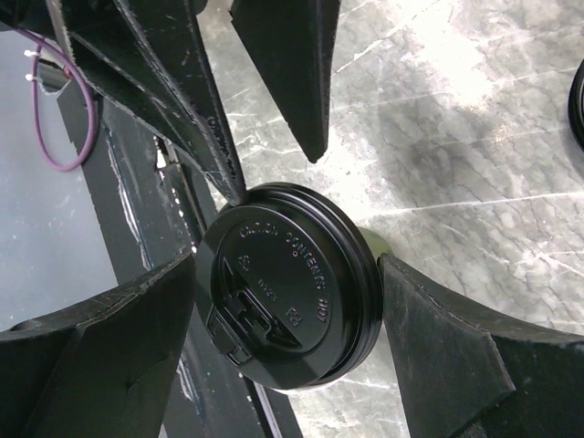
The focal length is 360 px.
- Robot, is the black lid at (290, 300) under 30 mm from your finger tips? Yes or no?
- Yes
